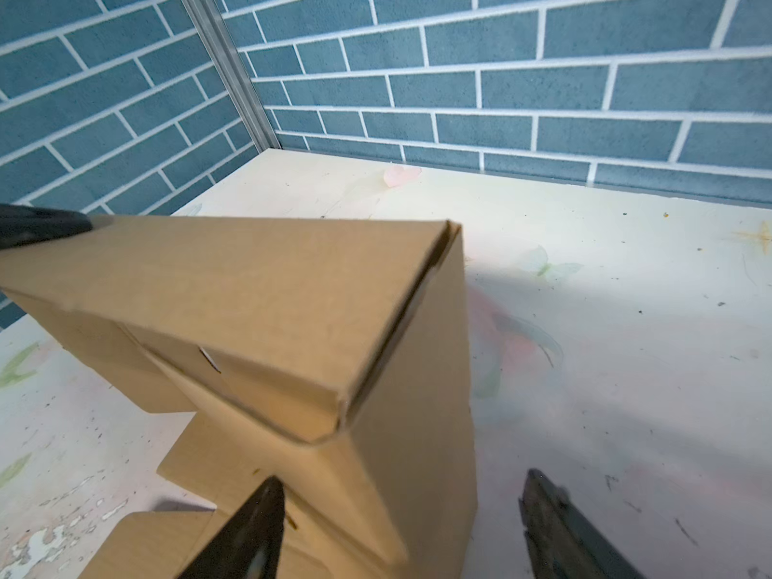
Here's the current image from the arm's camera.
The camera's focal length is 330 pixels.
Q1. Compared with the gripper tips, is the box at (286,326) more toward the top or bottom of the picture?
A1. top

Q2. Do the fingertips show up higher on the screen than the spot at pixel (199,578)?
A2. yes

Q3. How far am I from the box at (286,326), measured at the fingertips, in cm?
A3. 6.1

